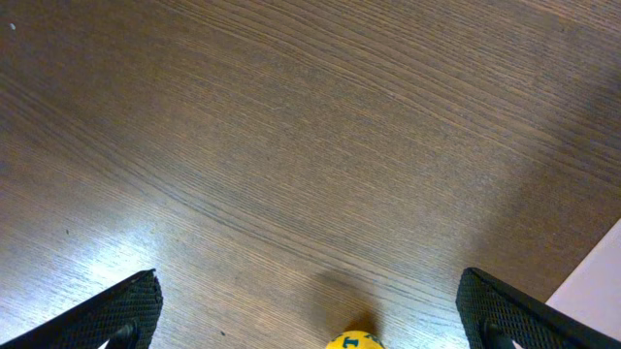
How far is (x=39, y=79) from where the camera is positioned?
0.30 m

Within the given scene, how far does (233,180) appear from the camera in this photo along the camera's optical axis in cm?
29.2

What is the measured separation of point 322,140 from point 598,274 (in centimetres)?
25.8

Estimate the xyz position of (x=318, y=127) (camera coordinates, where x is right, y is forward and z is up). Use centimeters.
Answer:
(0.6, 27.4, 4.1)

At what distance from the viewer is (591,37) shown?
237 mm

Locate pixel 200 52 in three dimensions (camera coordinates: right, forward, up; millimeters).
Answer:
(-99, 278, 109)

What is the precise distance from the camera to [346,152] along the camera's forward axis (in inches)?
10.79

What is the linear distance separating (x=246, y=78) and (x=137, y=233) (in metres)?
0.19

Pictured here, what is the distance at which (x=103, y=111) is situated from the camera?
0.980 feet

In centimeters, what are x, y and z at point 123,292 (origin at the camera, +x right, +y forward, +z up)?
(-4.7, 7.8, -2.9)

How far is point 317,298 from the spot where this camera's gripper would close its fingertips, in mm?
219

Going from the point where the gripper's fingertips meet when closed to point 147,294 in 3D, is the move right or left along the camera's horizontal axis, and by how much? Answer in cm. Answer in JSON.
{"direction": "left", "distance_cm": 4.6}

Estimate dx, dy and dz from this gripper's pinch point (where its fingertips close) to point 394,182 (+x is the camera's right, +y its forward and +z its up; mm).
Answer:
(72, 177, 27)

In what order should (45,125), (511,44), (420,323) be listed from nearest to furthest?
(511,44), (420,323), (45,125)

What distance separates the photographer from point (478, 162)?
0.26 m

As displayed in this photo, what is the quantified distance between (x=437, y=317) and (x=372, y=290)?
64mm

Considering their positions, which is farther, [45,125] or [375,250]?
[45,125]

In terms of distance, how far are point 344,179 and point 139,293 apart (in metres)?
0.21

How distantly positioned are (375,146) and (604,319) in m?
0.24

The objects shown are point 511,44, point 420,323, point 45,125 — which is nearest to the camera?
point 511,44

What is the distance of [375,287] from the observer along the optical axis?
28.9 cm

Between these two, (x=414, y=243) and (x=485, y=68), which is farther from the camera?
(x=414, y=243)

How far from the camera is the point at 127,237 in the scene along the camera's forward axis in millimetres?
315

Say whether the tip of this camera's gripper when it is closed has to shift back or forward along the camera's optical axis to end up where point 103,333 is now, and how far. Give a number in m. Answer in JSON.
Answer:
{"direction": "back", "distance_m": 0.025}

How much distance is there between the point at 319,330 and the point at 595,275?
0.24 m

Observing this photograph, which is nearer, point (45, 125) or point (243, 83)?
point (243, 83)

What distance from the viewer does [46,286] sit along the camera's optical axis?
1.106 ft
